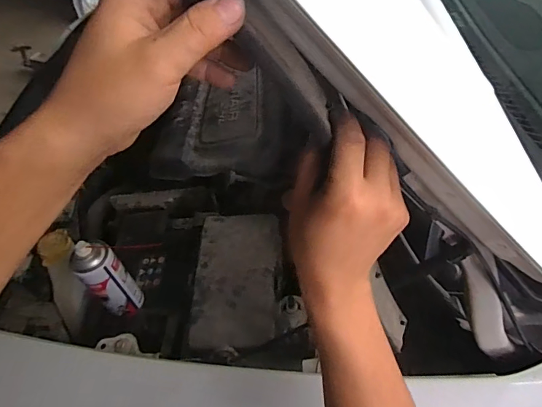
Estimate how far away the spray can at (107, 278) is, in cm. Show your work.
Endpoints: (76, 243), (138, 310)
Physical size ~ 15.5 cm
Size in pixels = sqrt((138 - 76)**2 + (310 - 243)**2) = 91 px
Focal length ~ 420 px
Depth = focal length * physical size / size in pixels = 420 * 15.5 / 91 = 71.5 cm
